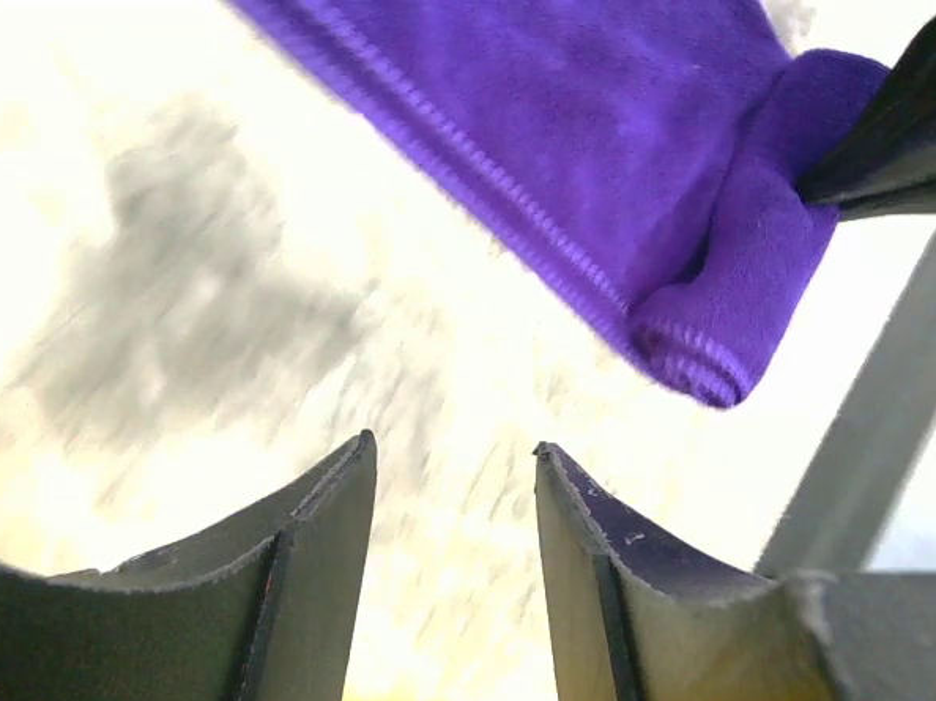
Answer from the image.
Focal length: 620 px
[request] What's the straight-line gap from fingertip to the purple cloth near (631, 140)? Tell me briefly.
[reply] It's 159 mm.
